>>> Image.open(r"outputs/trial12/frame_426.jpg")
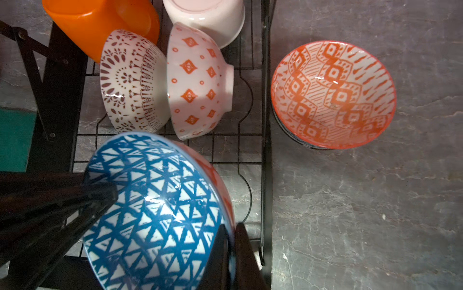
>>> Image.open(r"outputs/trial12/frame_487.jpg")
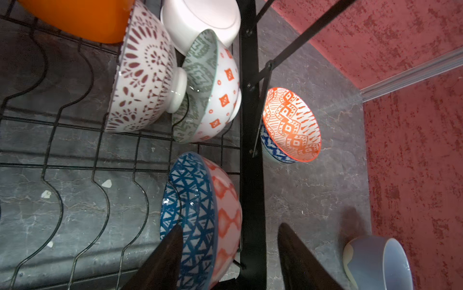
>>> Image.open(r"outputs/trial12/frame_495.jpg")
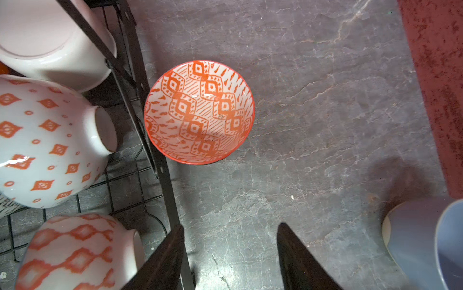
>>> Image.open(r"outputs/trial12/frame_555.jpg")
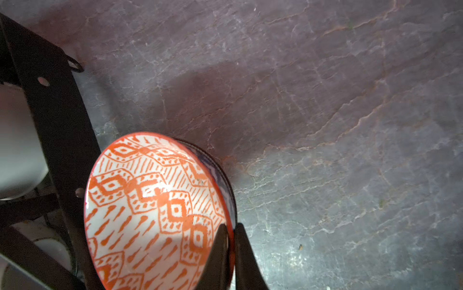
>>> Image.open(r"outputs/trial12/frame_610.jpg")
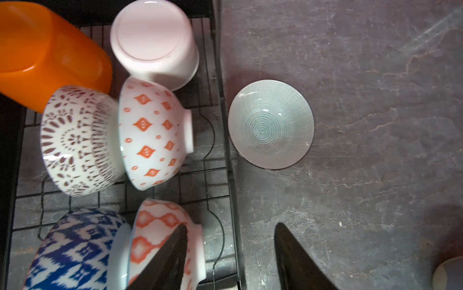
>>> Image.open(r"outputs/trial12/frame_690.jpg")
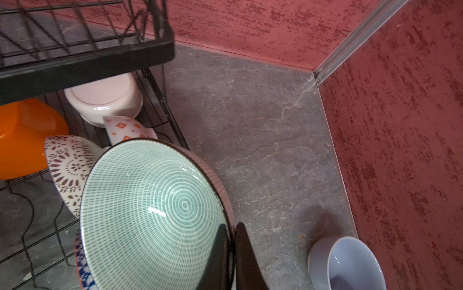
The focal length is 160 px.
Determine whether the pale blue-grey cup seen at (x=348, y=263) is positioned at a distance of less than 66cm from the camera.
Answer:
Yes.
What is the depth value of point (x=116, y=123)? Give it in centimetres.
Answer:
21.8
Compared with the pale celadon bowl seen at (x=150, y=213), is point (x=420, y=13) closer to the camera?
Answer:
No.
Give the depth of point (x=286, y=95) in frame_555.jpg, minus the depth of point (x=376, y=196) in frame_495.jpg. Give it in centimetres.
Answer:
-7.7
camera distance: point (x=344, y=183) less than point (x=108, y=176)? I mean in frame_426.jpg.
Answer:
No.
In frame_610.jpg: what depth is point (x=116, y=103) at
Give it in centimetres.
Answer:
18.6
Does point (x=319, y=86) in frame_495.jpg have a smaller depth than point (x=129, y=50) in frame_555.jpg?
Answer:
No.
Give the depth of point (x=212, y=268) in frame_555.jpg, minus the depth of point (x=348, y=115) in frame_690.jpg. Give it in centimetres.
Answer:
-42.1
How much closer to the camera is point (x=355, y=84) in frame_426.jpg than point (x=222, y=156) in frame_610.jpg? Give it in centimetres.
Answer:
6.1
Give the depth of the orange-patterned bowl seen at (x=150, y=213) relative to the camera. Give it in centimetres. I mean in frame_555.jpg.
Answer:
14.5
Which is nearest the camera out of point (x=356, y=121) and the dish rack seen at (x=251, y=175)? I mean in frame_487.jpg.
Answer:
dish rack seen at (x=251, y=175)
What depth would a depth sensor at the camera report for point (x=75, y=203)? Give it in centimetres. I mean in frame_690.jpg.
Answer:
19.1
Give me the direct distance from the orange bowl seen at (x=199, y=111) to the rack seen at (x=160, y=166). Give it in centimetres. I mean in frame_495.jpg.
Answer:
8.4
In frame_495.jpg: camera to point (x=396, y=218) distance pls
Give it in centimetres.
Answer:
21.9
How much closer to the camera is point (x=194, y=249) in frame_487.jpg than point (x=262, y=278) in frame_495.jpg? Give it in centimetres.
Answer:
4.0
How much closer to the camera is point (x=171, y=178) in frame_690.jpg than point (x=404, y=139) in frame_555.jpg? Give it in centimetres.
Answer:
3.6
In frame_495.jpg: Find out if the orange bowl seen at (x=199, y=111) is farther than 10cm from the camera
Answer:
Yes.
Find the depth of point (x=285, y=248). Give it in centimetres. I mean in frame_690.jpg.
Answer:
33.1
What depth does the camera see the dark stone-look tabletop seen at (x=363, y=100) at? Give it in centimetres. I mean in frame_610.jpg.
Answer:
28.3
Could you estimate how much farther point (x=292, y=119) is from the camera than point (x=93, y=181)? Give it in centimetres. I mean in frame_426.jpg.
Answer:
8.9
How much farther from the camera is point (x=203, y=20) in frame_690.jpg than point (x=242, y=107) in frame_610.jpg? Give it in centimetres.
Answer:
19.3
